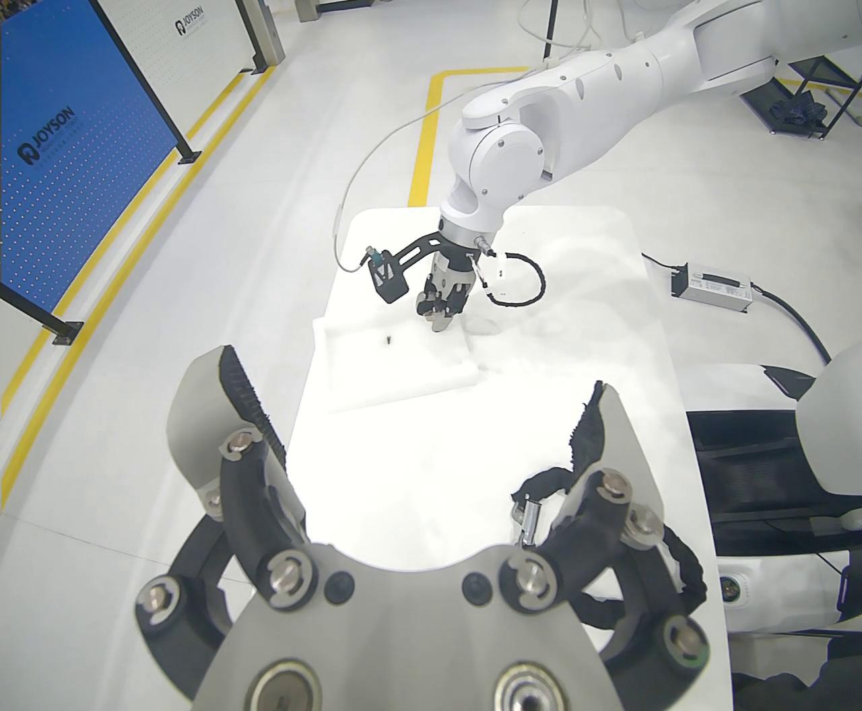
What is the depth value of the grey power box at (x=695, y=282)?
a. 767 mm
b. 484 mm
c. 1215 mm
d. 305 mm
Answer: c. 1215 mm
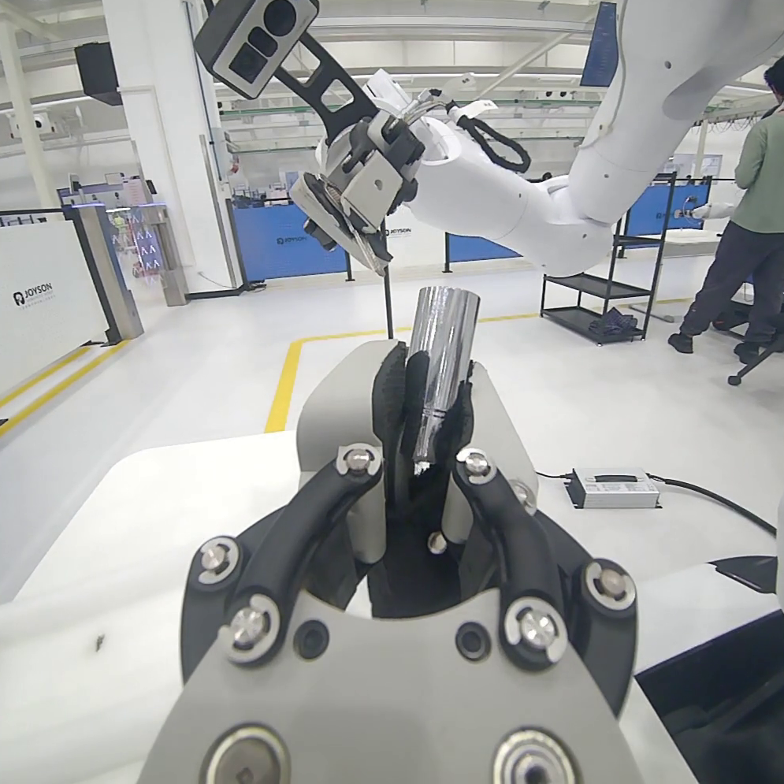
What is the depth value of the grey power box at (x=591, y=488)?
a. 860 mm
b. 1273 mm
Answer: b. 1273 mm
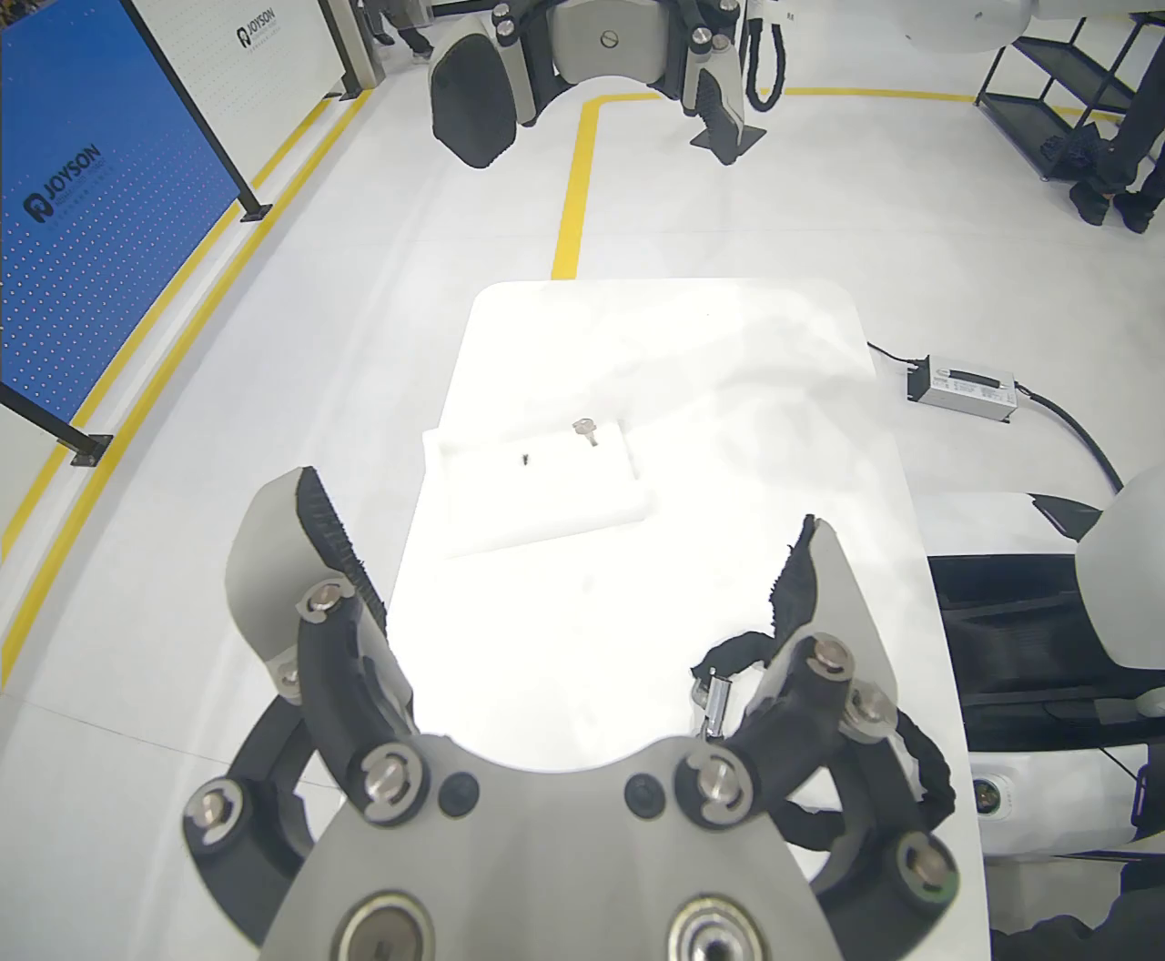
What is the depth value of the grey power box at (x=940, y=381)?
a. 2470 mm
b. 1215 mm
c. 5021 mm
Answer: b. 1215 mm
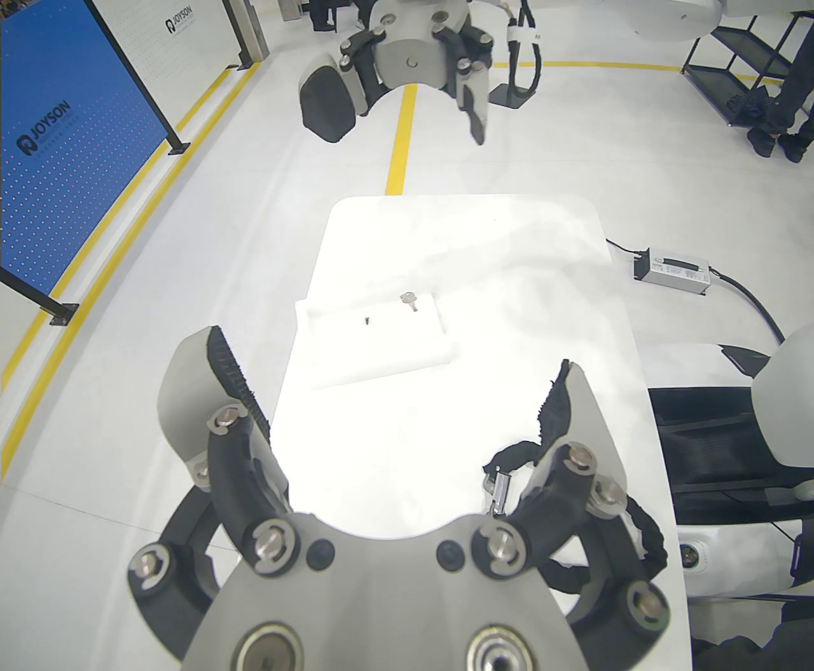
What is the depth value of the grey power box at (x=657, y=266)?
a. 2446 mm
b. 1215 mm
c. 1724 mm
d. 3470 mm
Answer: b. 1215 mm
